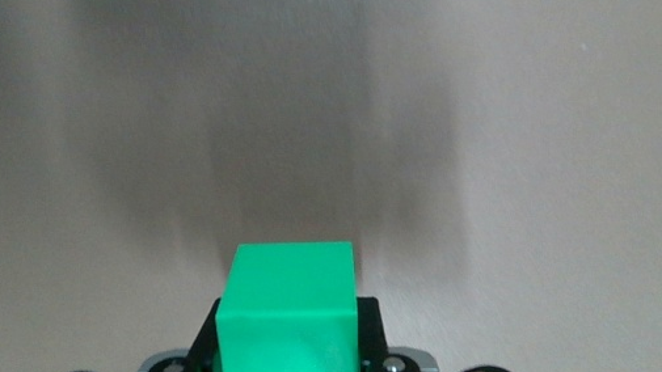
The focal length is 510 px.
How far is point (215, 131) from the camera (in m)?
0.185
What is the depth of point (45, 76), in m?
0.185
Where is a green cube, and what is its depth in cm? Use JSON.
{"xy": [287, 317], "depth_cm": 12.5}
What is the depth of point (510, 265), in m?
0.184
